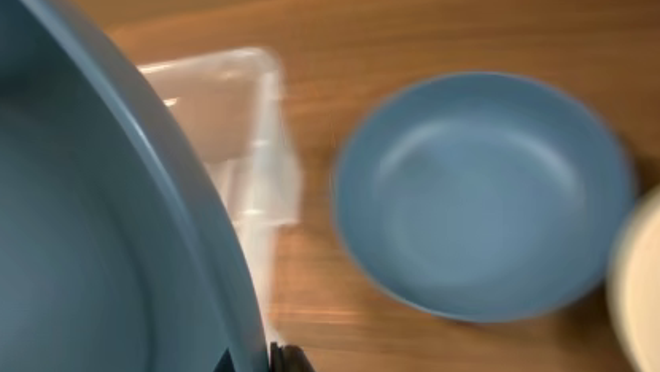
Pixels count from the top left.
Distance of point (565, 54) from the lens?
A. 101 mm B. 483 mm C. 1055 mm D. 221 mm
B.

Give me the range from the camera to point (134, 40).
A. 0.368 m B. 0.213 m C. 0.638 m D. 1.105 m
C.

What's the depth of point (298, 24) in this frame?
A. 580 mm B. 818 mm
A.

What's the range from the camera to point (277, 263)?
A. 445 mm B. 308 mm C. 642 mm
A.

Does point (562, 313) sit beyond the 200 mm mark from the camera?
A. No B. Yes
B.

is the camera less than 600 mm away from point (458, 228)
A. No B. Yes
B.

